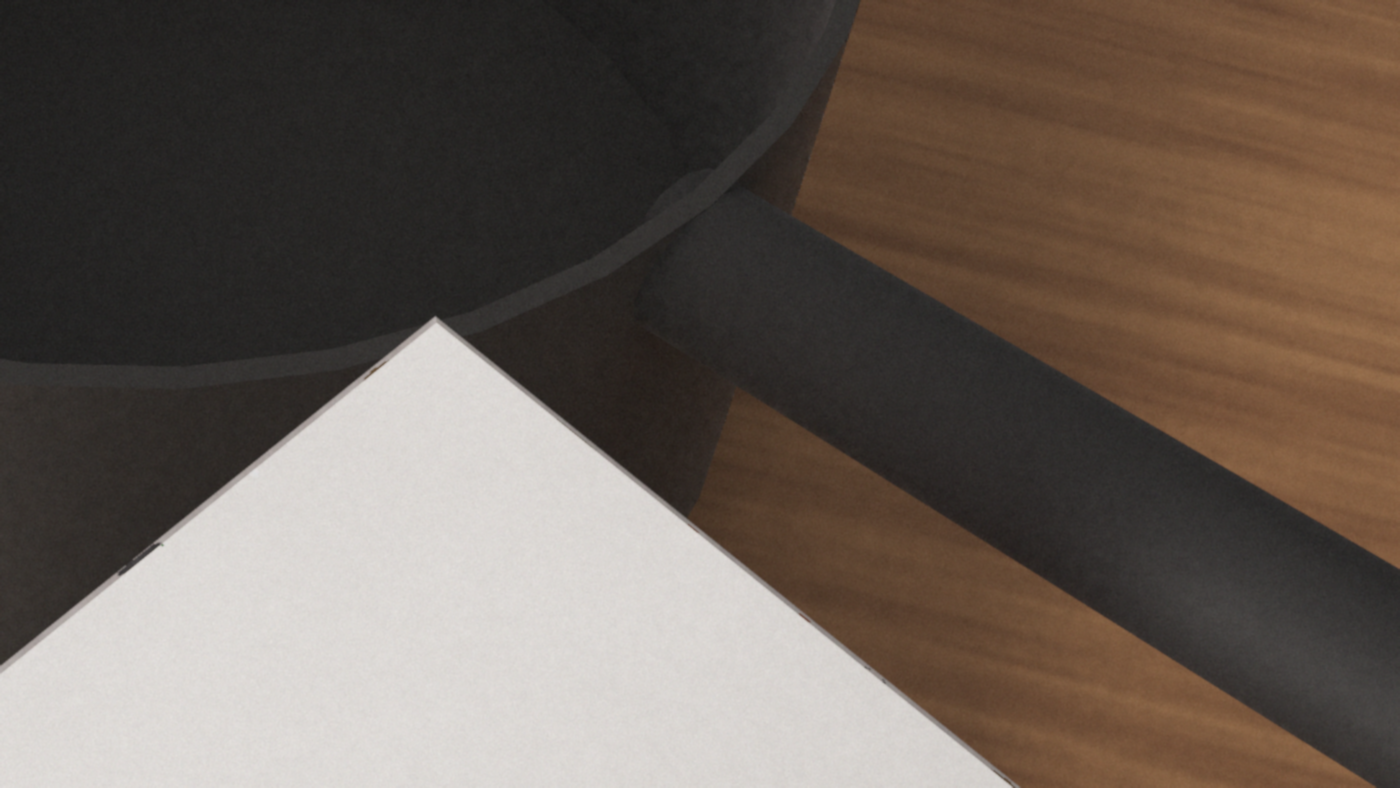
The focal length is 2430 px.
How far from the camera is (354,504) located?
0.523 feet

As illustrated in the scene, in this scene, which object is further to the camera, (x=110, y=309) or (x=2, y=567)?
(x=110, y=309)

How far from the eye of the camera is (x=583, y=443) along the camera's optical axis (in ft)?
0.540

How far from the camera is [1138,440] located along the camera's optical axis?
0.895ft

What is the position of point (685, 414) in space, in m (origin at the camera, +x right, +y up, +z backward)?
(-0.002, -0.003, -0.352)

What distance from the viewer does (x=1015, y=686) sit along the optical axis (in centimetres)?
39.8

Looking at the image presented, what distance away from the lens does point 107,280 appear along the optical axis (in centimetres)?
41.3

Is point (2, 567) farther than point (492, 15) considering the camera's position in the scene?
No

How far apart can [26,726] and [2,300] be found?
0.899 ft

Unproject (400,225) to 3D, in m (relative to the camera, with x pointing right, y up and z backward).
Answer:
(-0.053, 0.030, -0.429)

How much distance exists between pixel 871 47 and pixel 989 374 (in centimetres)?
20.7

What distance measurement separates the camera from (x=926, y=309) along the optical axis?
0.287 m

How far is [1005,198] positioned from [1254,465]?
0.070 meters

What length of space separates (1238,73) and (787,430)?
0.437 feet

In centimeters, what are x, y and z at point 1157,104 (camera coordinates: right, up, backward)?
(9.0, 5.7, -47.8)

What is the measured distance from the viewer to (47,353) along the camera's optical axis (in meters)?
0.403

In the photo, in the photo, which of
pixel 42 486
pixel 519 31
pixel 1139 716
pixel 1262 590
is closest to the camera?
pixel 1262 590

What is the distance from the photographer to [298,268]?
1.379 feet

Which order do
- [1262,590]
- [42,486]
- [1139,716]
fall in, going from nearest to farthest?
[1262,590], [42,486], [1139,716]

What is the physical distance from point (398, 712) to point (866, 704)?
3.0 centimetres

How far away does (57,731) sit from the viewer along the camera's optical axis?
14.7cm

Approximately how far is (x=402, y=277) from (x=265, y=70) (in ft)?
0.173

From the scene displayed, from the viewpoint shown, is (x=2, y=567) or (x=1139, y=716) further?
(x=1139, y=716)
